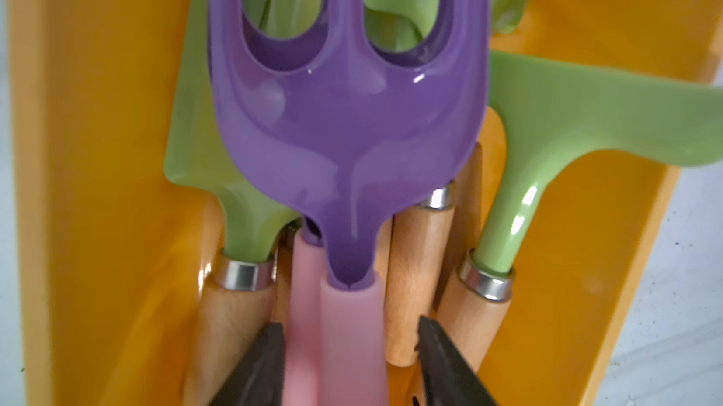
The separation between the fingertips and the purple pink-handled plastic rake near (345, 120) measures 0.07 m.
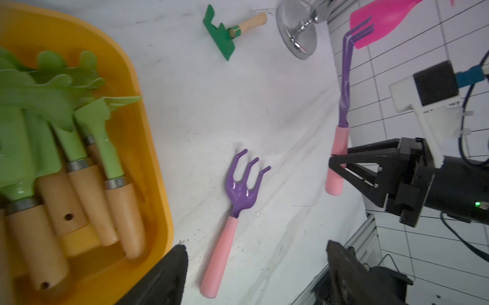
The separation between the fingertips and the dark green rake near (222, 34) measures 0.33 m.
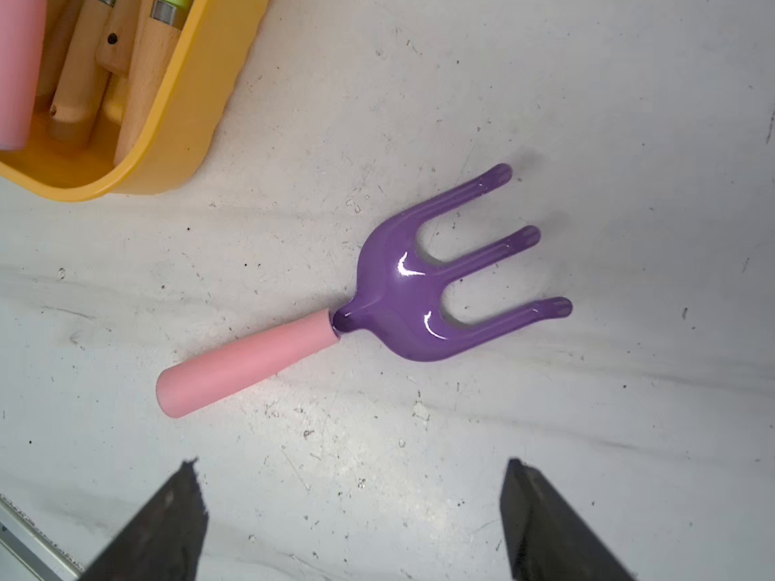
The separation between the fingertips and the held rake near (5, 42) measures 0.23 m.
